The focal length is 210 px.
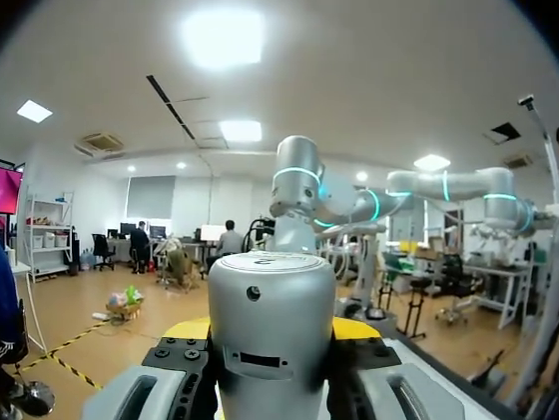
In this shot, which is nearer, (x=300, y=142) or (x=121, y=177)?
(x=300, y=142)

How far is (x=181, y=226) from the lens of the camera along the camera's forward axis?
4.49 m

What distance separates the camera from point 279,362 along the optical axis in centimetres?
6.1

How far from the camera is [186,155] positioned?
12.623ft

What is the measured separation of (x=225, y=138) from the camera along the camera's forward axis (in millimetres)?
3419

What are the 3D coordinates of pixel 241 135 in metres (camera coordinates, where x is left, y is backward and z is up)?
(0.620, -3.283, 1.228)

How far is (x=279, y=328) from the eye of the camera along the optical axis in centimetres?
6.2

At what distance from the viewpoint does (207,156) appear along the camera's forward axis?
3.98 meters

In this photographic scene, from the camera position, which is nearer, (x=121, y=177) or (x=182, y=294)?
(x=182, y=294)

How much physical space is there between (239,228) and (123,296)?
10.231 ft

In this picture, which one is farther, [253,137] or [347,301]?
[253,137]

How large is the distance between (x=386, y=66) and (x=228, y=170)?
13.209 feet

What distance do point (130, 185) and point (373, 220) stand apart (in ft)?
18.39

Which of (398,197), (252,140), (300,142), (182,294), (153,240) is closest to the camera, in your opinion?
(300,142)

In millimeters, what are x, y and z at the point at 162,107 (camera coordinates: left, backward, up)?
(1519, -2239, 1386)

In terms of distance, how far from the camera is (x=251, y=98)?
7.483 ft

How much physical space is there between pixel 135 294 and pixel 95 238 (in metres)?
3.01

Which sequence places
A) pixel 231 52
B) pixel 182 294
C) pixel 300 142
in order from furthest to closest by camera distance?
pixel 182 294, pixel 231 52, pixel 300 142

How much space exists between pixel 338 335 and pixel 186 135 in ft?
12.19

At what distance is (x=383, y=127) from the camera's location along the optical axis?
2.63 metres

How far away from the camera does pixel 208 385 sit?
5.4cm

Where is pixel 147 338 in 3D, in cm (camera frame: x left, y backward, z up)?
(128.5, -146.4, -120.9)

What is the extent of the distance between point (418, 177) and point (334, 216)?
1.389ft
